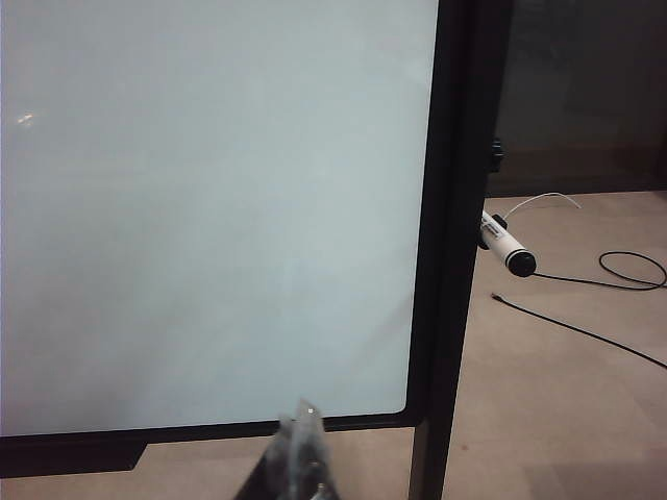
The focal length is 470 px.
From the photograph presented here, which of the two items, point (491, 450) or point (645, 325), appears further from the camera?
point (645, 325)

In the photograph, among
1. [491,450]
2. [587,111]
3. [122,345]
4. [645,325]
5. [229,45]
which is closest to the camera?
[229,45]

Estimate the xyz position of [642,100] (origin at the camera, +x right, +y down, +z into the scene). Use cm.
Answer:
(144.8, -70.8, 227.0)

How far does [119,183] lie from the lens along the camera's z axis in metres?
0.291

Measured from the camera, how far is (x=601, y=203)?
2.407m

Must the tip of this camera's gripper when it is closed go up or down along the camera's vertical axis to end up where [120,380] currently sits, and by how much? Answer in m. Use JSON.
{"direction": "down", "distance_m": 0.063}

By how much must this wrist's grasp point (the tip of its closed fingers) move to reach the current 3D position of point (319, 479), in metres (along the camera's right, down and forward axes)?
(0.006, 0.002, -0.016)

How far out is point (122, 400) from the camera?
0.368 metres

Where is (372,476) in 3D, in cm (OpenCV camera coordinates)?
(7.5, 51.6, 107.7)

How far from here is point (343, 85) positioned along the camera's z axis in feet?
0.888

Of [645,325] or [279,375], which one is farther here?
[645,325]

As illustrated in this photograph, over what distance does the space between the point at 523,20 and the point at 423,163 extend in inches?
83.44

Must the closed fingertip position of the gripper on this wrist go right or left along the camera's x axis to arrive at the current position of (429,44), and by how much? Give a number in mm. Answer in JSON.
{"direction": "right", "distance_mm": 59}

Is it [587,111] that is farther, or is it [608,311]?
[587,111]

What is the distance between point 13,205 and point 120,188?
67 mm

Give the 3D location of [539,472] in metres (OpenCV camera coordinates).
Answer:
(0.447, 0.502, 1.066)

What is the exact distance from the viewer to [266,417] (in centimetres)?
38.4

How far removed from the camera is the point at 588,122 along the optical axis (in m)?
2.301

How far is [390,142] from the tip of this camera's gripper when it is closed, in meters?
0.220

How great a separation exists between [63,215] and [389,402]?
0.273 meters

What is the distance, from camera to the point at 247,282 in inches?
12.85

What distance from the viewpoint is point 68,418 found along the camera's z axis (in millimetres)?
373

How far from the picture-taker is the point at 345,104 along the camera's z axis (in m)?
0.275

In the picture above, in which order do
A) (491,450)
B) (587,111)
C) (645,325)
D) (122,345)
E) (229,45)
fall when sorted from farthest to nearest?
(587,111), (645,325), (491,450), (122,345), (229,45)

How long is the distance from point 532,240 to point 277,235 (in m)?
1.967

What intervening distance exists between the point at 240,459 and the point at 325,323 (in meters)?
0.822

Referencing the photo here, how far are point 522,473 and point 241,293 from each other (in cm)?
99.4
